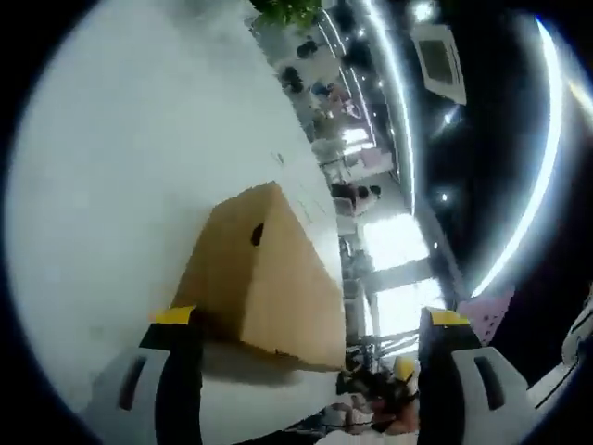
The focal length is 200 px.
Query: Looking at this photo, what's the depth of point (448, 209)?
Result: 344.3 centimetres.
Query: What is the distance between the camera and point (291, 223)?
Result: 21.4 centimetres.
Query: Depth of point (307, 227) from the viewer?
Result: 59.3 centimetres.
